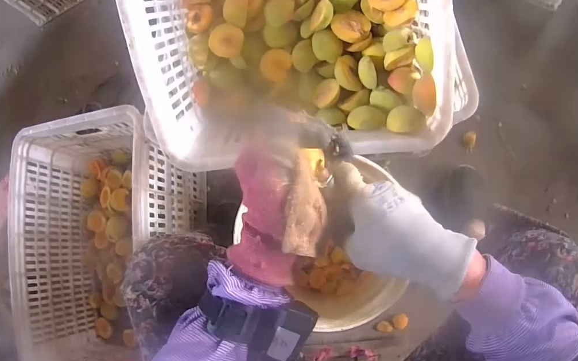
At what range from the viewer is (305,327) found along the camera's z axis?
0.283 m

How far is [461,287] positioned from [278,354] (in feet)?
0.527

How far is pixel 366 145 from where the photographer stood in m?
0.398

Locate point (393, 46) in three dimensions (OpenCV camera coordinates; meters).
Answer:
(0.132, -0.168, 0.405)

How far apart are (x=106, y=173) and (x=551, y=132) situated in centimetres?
107.4

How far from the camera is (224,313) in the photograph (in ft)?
0.906

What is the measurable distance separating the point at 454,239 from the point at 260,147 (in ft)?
0.559

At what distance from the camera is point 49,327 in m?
0.590

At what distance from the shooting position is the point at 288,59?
1.583 ft

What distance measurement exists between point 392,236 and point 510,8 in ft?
2.958

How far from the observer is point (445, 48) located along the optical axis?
1.138 ft

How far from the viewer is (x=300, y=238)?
10.68 inches

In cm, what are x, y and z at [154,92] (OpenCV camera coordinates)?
(-16.0, -10.5, 39.1)

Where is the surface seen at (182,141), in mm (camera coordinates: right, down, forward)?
(-137, -50, 441)

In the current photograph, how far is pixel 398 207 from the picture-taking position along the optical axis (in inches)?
10.68

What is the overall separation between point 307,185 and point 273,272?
76 millimetres

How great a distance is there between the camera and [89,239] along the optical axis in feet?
2.460
